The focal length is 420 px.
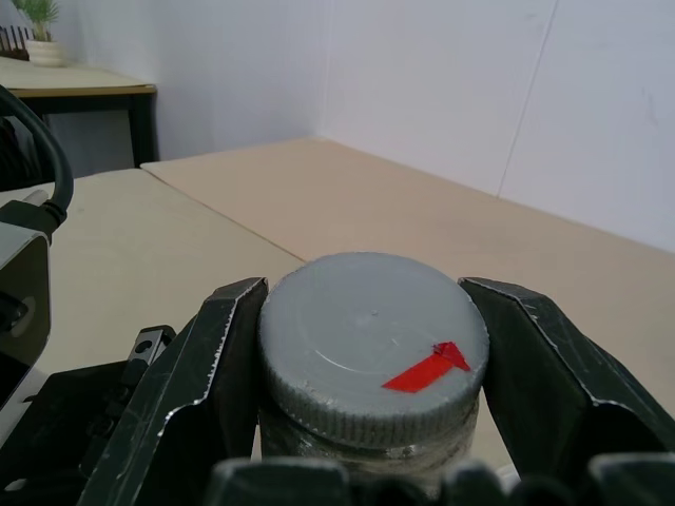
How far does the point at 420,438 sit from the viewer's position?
0.068 m

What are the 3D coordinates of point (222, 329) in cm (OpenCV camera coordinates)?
(-1.8, 1.3, 7.0)

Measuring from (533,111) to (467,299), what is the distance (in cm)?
68.7

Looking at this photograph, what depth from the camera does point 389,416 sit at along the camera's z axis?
0.065 m

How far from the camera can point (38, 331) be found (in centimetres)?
12.0

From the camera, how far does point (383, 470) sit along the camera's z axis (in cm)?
7.0

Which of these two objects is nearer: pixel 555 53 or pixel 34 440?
pixel 34 440

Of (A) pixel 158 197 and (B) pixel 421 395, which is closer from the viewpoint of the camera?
(B) pixel 421 395

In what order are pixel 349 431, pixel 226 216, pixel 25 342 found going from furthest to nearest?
pixel 226 216 > pixel 25 342 > pixel 349 431

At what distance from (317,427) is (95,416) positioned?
95 millimetres

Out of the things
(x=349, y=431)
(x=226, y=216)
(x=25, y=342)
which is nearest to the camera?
(x=349, y=431)

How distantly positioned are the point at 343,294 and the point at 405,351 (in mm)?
19

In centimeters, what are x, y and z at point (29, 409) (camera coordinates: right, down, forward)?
(-9.9, 5.2, 13.4)

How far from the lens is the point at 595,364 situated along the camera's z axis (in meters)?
0.062

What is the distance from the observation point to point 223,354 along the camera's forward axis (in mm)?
64

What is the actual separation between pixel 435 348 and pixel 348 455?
2.4cm

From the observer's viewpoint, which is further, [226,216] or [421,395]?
[226,216]

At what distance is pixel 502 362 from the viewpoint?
0.256 feet

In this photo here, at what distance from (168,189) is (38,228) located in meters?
0.507

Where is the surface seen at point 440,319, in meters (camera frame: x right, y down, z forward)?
(0.021, 0.014, 0.081)

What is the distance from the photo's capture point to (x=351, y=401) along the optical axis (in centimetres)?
6.6

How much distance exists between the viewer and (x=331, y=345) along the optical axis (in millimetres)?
75
